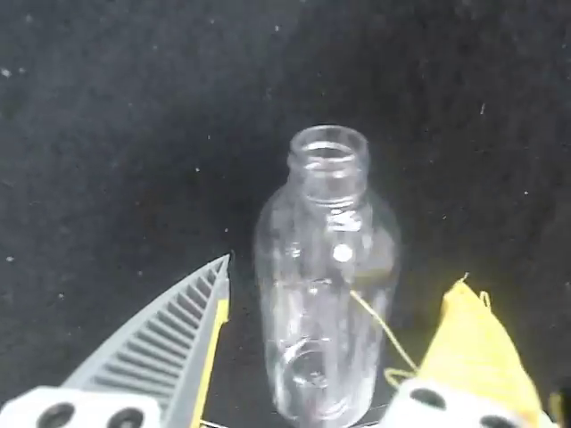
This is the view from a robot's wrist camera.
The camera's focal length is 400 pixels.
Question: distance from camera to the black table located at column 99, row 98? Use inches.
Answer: 3.9 inches.

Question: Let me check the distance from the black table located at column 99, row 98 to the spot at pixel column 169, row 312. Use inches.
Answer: 2.2 inches.

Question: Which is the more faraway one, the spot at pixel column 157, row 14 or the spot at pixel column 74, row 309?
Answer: The spot at pixel column 74, row 309.

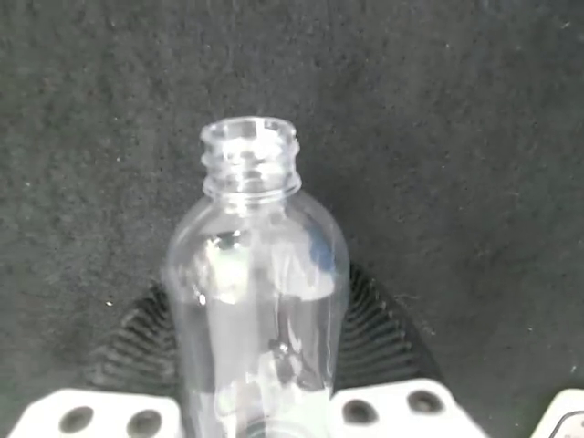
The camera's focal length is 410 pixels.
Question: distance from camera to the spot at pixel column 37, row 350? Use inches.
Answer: 5.8 inches.

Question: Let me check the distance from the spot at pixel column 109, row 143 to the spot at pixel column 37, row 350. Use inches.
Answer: 3.2 inches.

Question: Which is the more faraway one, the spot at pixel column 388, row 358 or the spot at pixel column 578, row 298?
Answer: The spot at pixel column 578, row 298.

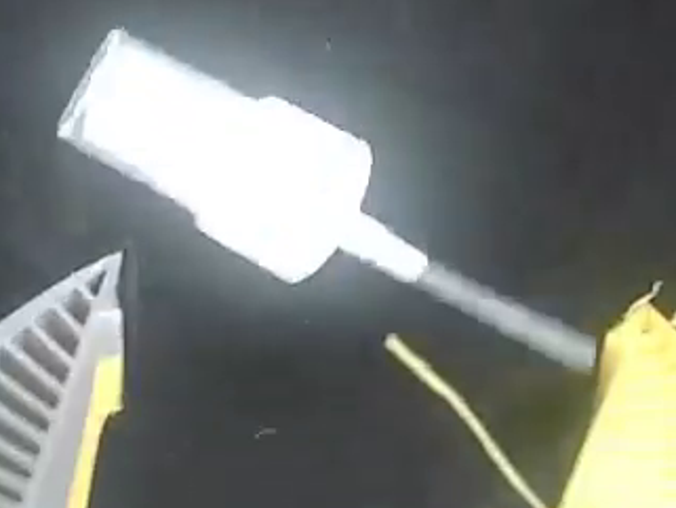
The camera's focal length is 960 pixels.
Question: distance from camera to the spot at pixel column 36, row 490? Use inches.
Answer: 3.6 inches.

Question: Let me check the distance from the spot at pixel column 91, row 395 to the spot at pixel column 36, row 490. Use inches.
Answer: 0.7 inches.

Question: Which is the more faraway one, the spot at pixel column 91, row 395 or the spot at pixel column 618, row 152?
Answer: The spot at pixel column 618, row 152.

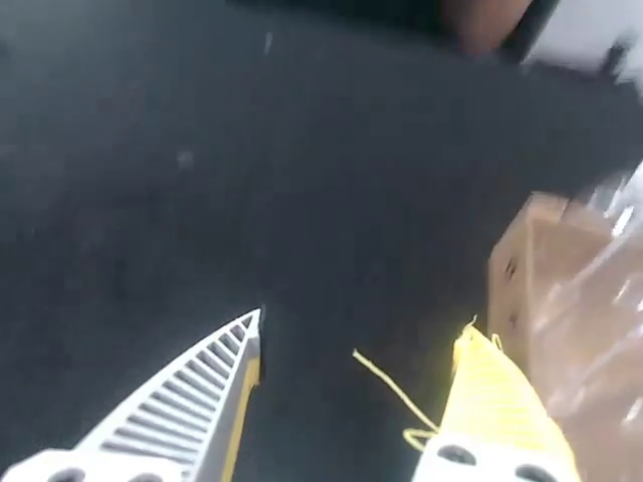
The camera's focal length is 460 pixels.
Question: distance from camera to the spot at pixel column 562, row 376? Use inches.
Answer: 8.5 inches.

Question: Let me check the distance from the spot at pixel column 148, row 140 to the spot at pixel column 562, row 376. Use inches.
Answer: 10.3 inches.

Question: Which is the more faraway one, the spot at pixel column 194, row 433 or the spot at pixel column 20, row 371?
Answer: The spot at pixel column 20, row 371.

